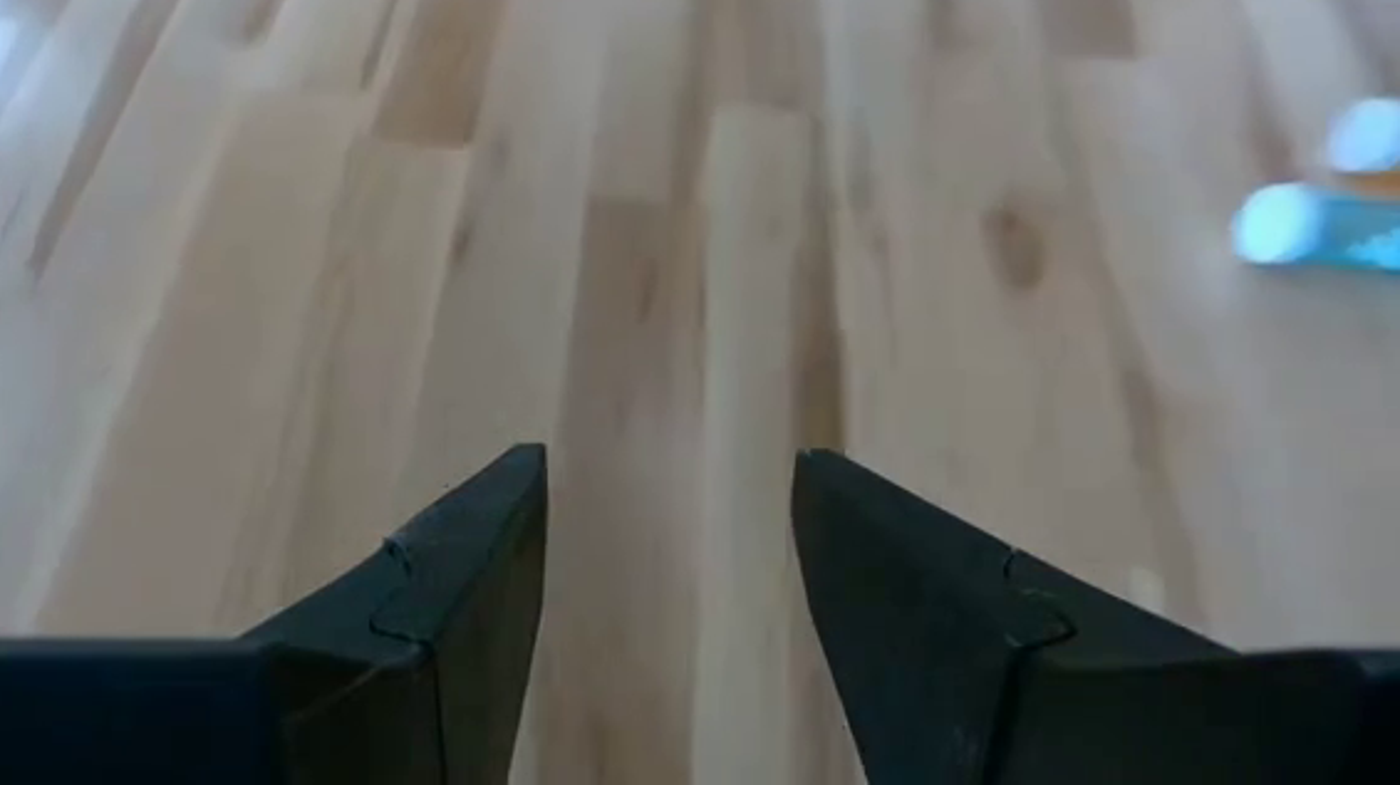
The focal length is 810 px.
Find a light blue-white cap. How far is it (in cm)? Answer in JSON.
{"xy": [1277, 219], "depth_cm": 26.5}
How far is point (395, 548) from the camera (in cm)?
7.4
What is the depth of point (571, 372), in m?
0.25
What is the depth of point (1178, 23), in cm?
33.1
